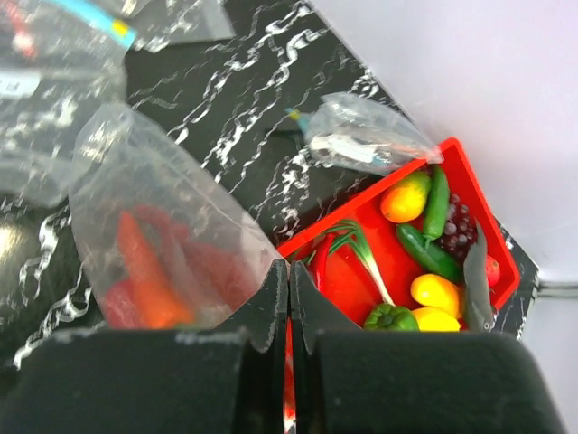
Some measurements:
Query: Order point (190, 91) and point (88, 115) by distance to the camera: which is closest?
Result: point (88, 115)
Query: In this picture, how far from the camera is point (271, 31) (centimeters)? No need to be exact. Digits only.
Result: 54
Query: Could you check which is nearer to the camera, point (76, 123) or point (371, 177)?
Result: point (76, 123)
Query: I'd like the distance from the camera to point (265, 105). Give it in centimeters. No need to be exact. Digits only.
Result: 52
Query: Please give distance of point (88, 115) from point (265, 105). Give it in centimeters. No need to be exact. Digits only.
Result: 23
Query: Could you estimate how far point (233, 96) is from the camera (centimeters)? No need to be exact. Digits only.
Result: 50
